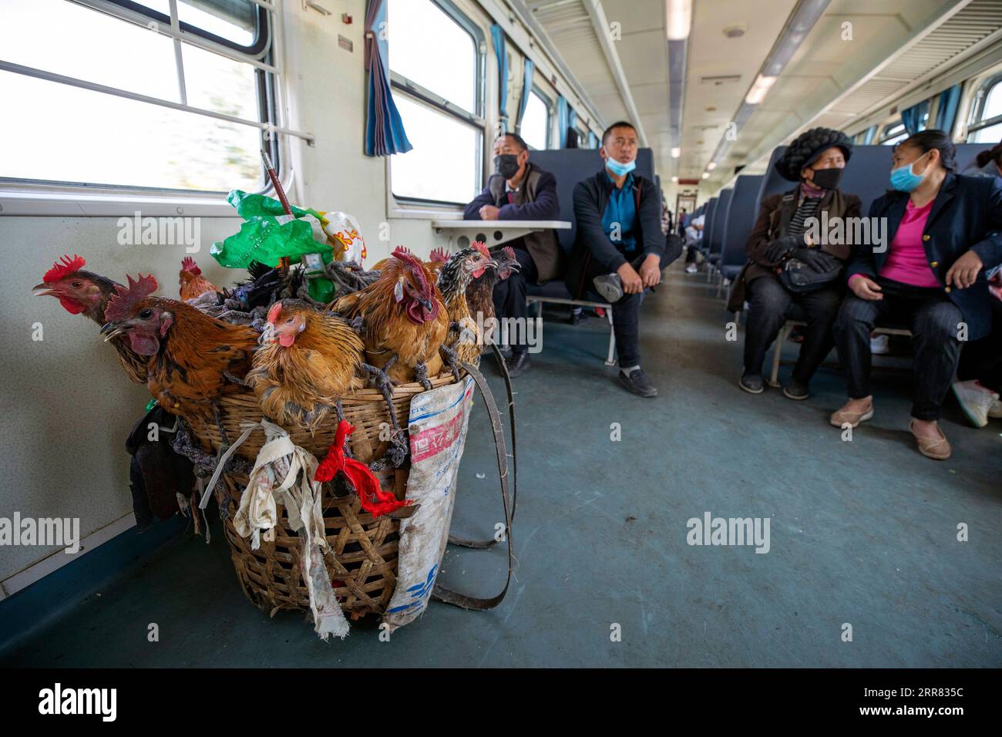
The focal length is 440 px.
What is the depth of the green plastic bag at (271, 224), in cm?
126.9
